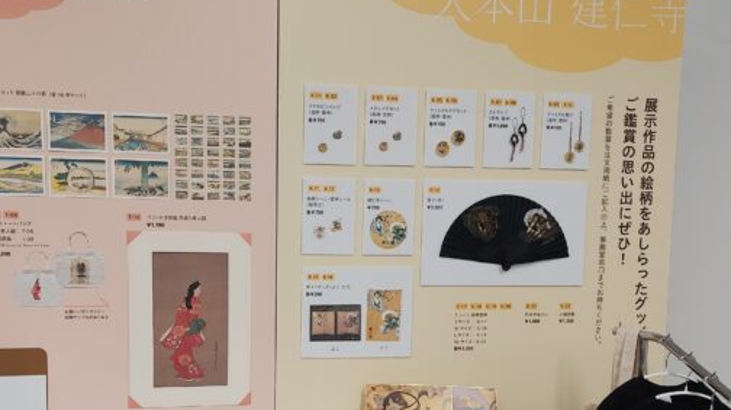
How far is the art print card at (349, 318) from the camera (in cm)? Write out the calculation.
Opposite edges: (301, 312), (411, 312)
True size ≈ 31.0 cm
Size in the image = 411 − 301 = 110 px
Focal length ≈ 760 px
Distance from the camera = focal length × true size ÷ size in the image = 760 × 31.0 ÷ 110 = 214.2 cm
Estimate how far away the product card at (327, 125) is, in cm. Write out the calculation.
Opposite edges: (330, 85), (330, 165)
True size ≈ 21.7 cm
Size in the image = 165 − 85 = 80 px
Distance from the camera = focal length × true size ÷ size in the image = 760 × 21.7 ÷ 80 = 206.2 cm
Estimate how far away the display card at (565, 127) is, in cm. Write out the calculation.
Opposite edges: (567, 94), (564, 169)
True size ≈ 21.6 cm
Size in the image = √((567 − 564)² + (169 − 94)²) = 75 px
Distance from the camera = focal length × true size ÷ size in the image = 760 × 21.6 ÷ 75 = 218.9 cm
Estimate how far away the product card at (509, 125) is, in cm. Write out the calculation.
Opposite edges: (510, 92), (507, 168)
True size ≈ 21.6 cm
Size in the image = √((510 − 507)² + (168 − 92)²) = 76 px
Distance from the camera = focal length × true size ÷ size in the image = 760 × 21.6 ÷ 76 = 216.0 cm
